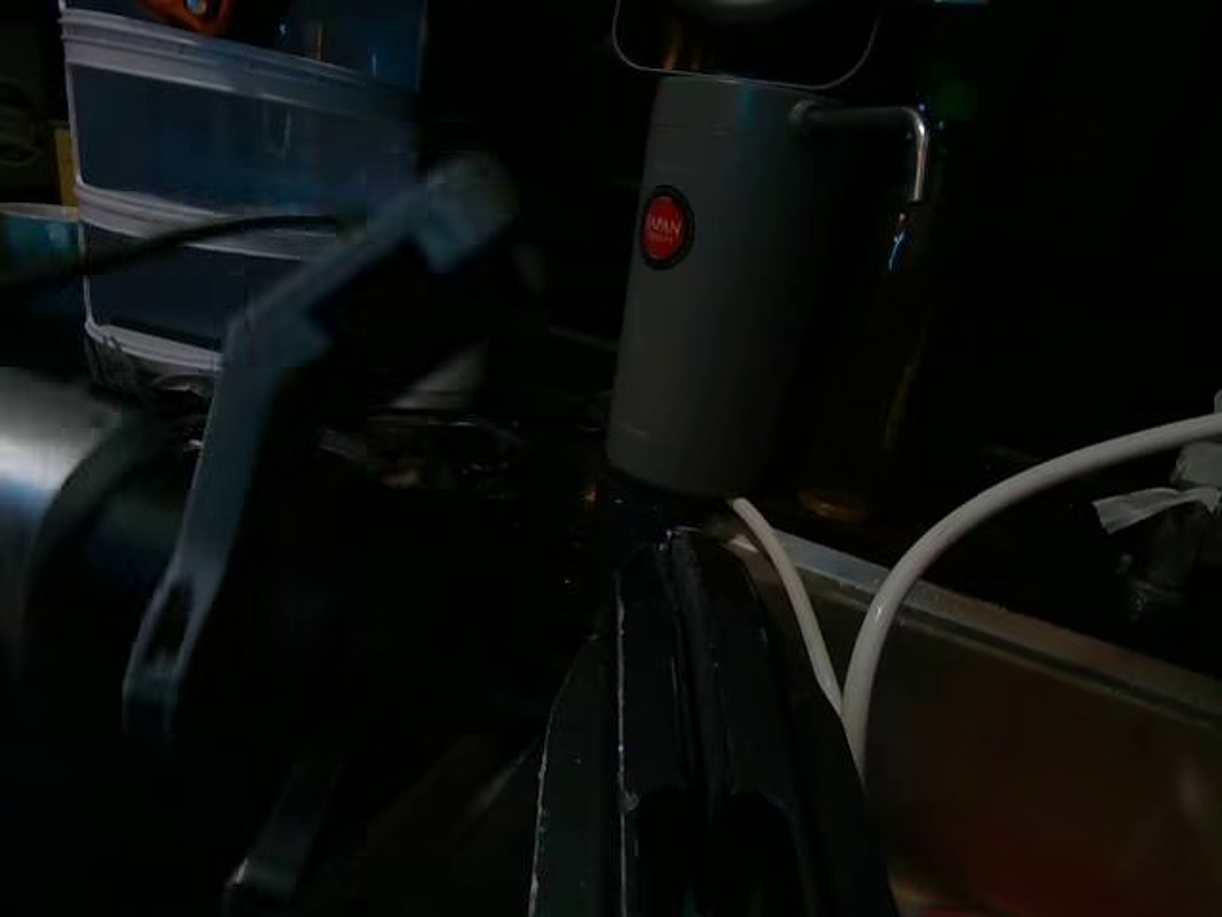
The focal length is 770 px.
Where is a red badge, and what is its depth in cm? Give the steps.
Location: (669, 228)
Opposite edges: (666, 188), (666, 266)
Span in the image = 266 - 188 = 78 px
Physical span ≈ 4.5 cm
Distance from the camera = focal length × physical span / span in the image = 770 × 4.5 / 78 = 44.4 cm
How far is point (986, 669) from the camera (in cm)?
43.6
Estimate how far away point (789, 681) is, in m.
0.080
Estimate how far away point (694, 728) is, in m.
0.071
